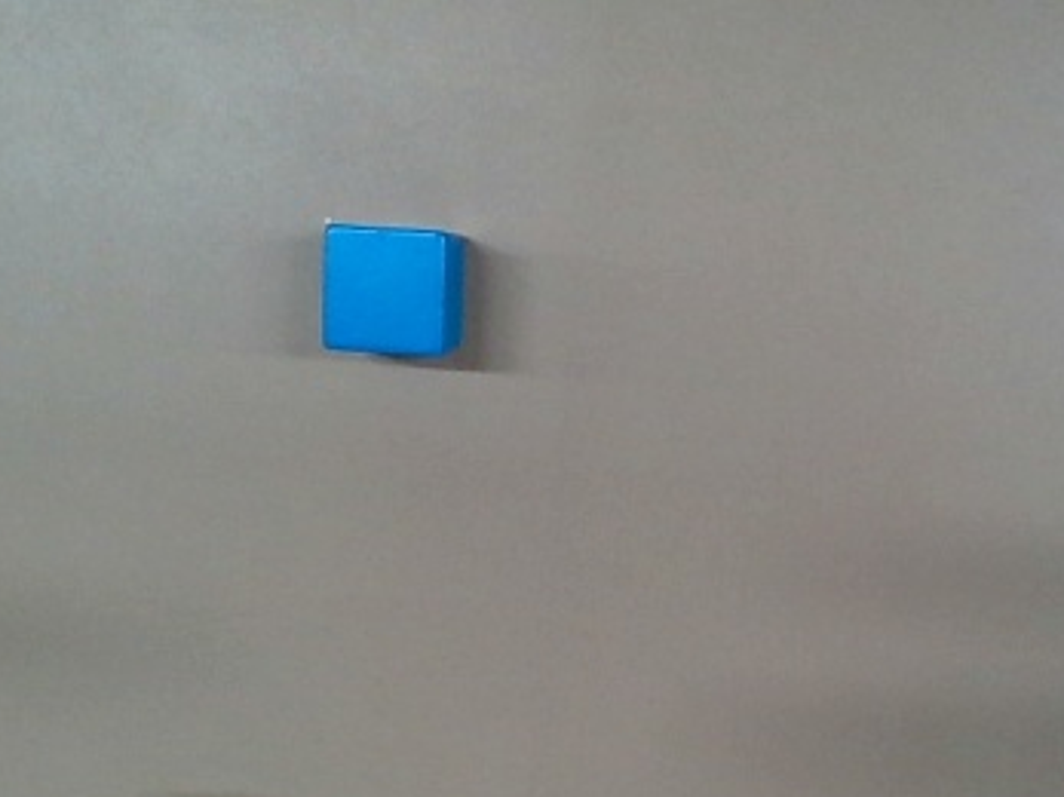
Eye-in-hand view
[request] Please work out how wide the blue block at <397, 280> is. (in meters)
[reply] 0.06 meters.
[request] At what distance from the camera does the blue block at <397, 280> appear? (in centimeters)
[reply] 48 centimeters.
